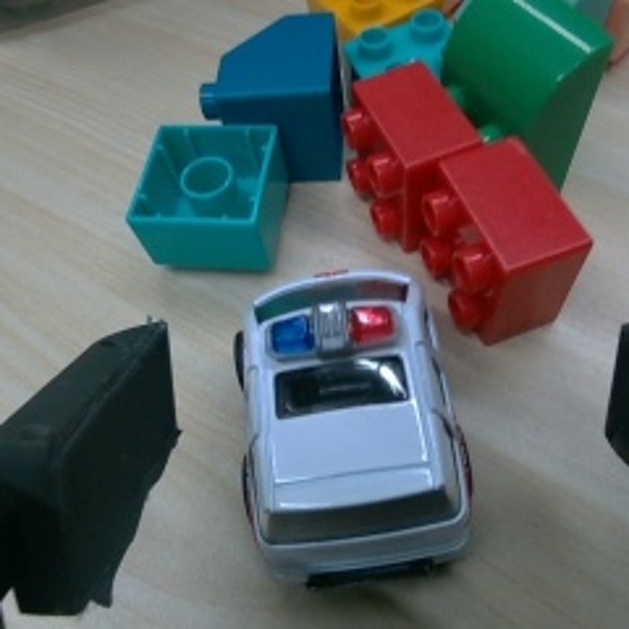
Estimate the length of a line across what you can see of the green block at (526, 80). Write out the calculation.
Physical size ≈ 3.5 cm
Edges: (447, 52), (590, 104)
Apparent size = √((590 − 447)² + (104 − 52)²) = 152 px
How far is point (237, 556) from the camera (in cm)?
11.6
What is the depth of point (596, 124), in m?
0.17
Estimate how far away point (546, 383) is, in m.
0.13
